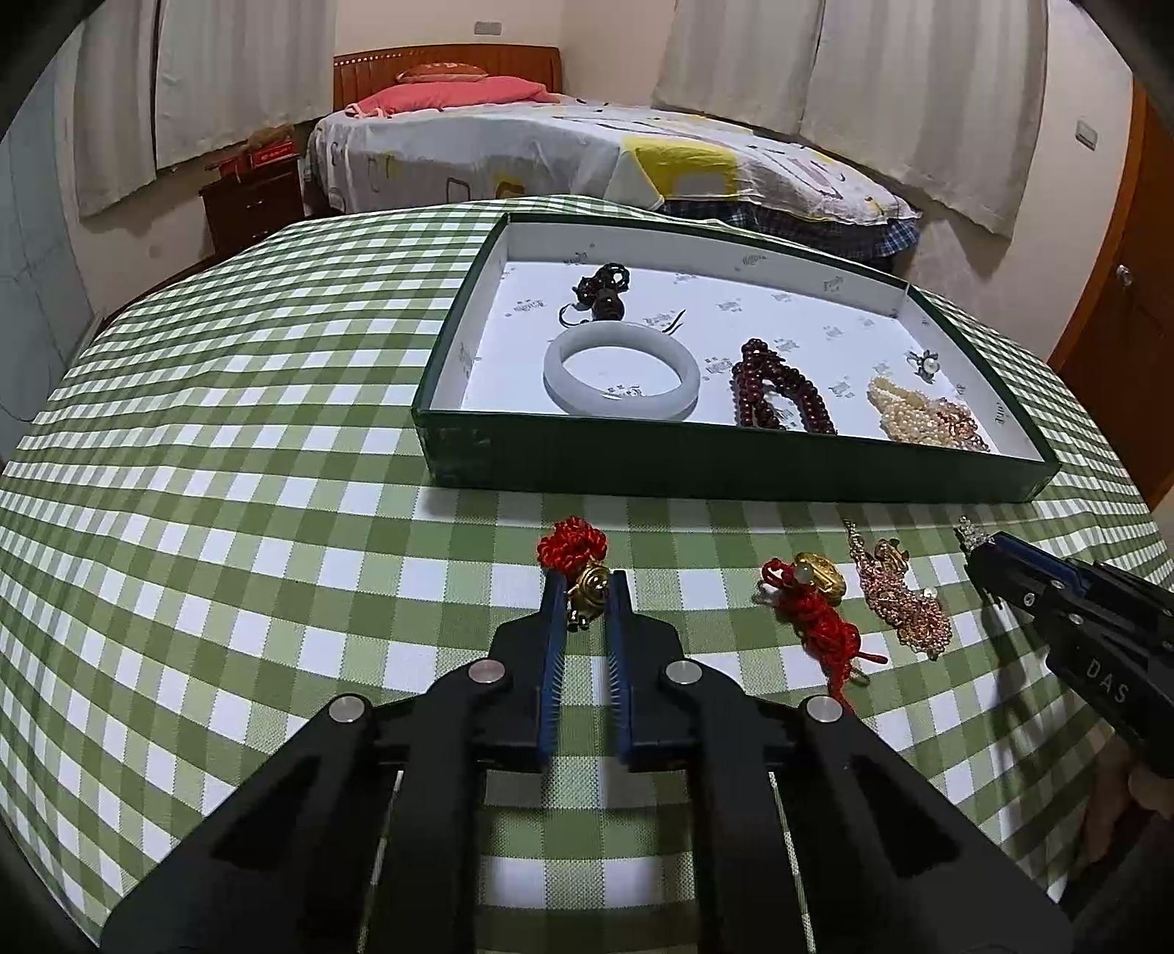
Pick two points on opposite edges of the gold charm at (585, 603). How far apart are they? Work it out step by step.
True span ~ 2.0 cm
Edge pixels: (583, 629), (590, 559)
Span in pixels = sqrt((590 - 583)**2 + (629 - 559)**2) = 70 px
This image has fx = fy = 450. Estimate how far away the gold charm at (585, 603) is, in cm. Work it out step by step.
Depth = focal length * true span / span in pixels = 450 * 2.0 / 70 = 12.9 cm
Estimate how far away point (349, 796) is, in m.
0.05
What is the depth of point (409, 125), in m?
0.77
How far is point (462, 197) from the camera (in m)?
0.69
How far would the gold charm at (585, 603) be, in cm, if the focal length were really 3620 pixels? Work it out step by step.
Depth = focal length * true span / span in pixels = 3620 * 2.0 / 70 = 103.4 cm
